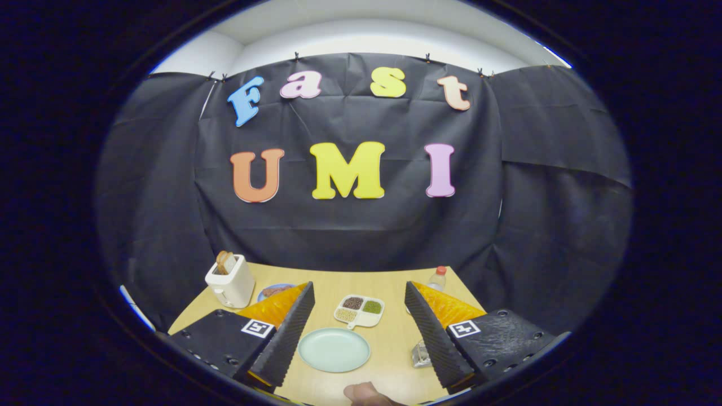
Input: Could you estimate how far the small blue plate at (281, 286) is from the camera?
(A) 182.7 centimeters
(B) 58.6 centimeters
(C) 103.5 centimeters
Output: B
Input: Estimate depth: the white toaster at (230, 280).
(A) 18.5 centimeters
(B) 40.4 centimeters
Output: B
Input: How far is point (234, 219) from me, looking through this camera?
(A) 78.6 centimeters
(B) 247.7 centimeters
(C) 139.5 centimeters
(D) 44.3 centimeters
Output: A
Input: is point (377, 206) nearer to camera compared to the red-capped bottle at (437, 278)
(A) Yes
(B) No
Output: B
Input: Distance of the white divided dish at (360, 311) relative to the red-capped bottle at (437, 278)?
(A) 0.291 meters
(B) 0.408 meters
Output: A
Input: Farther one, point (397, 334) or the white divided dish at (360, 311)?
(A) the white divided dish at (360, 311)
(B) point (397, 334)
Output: A
